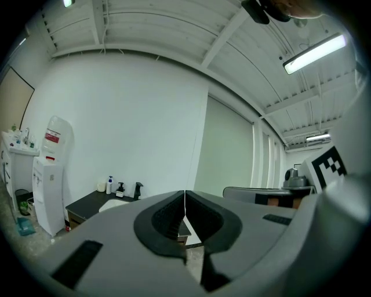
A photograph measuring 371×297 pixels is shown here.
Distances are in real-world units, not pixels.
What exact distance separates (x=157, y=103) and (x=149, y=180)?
836 millimetres

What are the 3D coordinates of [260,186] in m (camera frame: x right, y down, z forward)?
(1.497, 0.761, 1.341)

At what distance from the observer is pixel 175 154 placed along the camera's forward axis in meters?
0.897

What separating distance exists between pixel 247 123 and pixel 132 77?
2264mm

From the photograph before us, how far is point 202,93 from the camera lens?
1.154 meters

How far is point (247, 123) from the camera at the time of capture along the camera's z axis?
1.689m

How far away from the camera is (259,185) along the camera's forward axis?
52.55 inches

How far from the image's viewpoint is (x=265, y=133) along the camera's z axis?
6.366ft

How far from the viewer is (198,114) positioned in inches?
42.02

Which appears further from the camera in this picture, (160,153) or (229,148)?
(229,148)

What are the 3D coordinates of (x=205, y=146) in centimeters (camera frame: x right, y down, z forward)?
(28.1, -2.6, 119.6)

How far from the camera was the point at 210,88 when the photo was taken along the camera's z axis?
52.41 inches

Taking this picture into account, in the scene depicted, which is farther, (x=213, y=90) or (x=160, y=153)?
(x=213, y=90)

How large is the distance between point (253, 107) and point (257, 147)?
33.32 inches

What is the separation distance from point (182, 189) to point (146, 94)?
1.148 metres

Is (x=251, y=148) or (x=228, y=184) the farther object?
(x=251, y=148)

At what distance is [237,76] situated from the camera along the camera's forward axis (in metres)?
1.147
